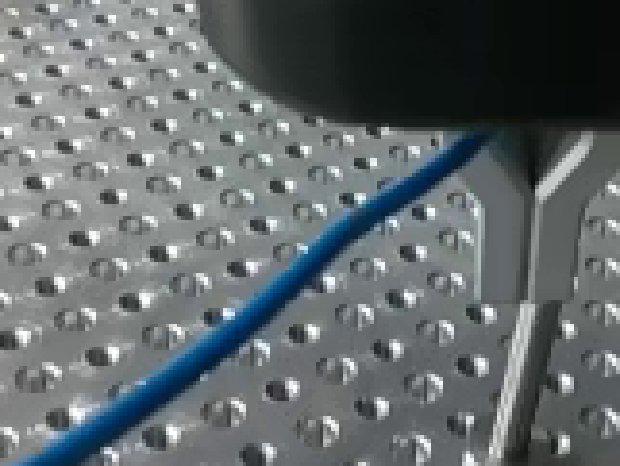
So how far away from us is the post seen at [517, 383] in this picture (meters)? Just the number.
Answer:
0.224
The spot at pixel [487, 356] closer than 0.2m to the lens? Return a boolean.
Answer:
False
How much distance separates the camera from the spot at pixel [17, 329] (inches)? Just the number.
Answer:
10.6
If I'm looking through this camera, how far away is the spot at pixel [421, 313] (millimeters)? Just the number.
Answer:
282
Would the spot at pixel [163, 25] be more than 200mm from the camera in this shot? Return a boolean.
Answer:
True
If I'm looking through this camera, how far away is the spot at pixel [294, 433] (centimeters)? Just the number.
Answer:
24.6
